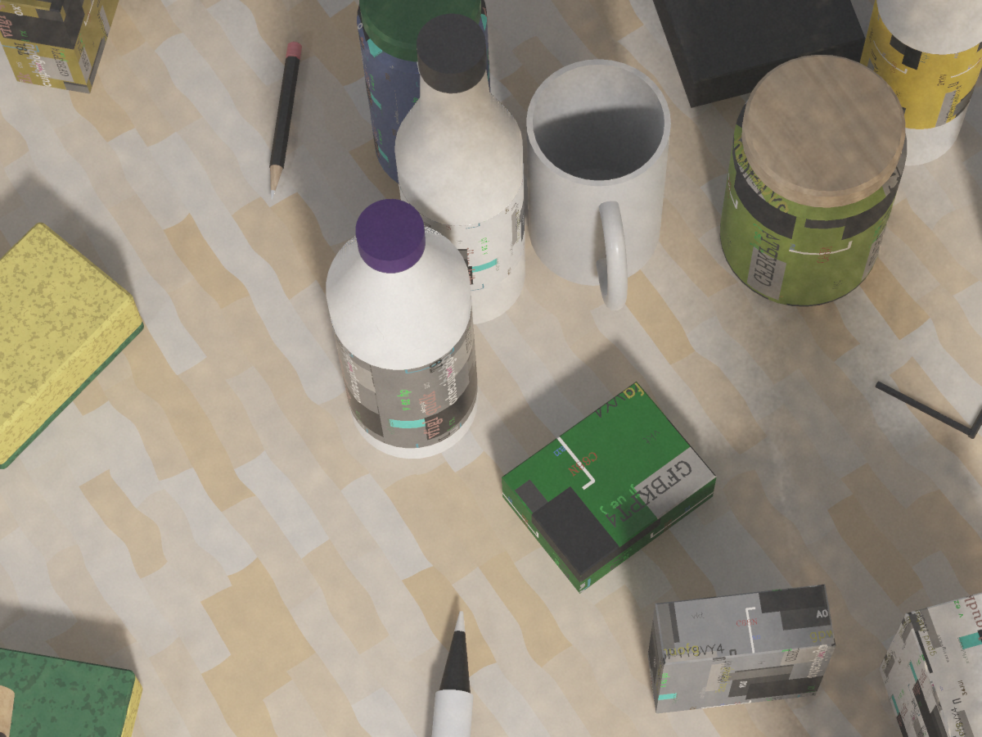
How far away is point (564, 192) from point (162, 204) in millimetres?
238

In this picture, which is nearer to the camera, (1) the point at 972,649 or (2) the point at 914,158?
(1) the point at 972,649

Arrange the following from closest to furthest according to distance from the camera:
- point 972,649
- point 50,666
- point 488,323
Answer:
point 972,649 → point 50,666 → point 488,323

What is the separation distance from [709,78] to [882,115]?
0.474 feet

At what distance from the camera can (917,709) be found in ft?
3.491

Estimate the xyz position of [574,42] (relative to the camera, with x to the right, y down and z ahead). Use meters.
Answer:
(0.045, -0.178, 1.264)

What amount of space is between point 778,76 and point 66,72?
15.27 inches

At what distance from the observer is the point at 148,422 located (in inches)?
46.56

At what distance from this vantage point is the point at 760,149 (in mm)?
1094

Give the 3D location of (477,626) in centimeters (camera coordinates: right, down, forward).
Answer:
(-0.7, 12.6, 113.7)

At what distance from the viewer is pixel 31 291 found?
1.171m

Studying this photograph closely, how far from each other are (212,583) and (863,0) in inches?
18.76

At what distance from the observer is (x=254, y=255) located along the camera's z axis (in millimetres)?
1218

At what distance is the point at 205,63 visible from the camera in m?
1.264

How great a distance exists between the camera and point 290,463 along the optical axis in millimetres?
1172

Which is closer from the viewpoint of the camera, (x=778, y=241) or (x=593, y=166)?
(x=778, y=241)

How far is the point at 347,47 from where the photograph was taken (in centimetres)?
126.6
